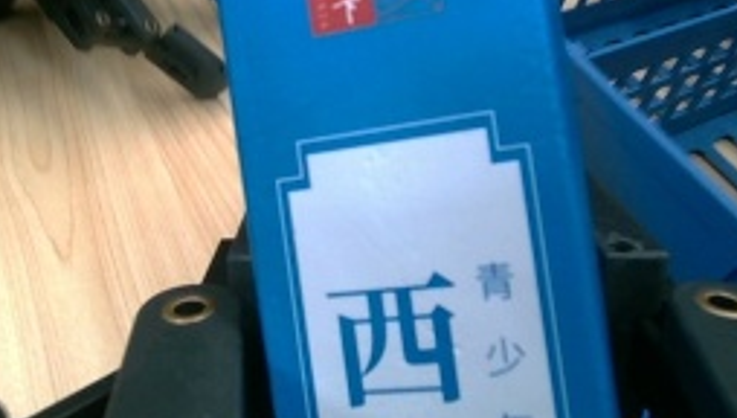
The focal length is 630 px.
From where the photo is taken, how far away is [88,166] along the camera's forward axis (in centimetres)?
27.5

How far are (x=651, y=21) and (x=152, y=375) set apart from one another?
1.243ft

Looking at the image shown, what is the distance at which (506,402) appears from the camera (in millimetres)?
64

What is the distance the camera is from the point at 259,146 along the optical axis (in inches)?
2.66

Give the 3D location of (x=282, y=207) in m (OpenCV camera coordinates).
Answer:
(-0.009, 0.000, 0.068)

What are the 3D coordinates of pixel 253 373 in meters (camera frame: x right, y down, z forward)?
(-0.014, 0.019, 0.077)

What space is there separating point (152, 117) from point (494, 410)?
0.265 m

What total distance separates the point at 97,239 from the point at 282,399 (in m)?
0.210

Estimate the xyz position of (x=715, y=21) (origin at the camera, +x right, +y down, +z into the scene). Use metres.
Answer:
(0.136, -0.073, 0.240)

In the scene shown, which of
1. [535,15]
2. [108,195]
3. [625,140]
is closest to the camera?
[535,15]

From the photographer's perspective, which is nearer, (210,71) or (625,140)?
(625,140)

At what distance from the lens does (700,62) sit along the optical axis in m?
0.265

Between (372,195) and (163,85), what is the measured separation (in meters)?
0.269

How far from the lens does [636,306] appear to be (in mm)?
76

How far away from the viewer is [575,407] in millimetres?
63

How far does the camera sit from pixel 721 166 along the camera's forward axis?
0.305 meters

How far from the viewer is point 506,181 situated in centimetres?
6.1

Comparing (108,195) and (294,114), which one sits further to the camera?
(108,195)

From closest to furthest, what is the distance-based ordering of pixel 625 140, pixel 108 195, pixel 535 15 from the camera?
pixel 535 15 < pixel 625 140 < pixel 108 195

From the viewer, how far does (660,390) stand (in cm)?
7.3
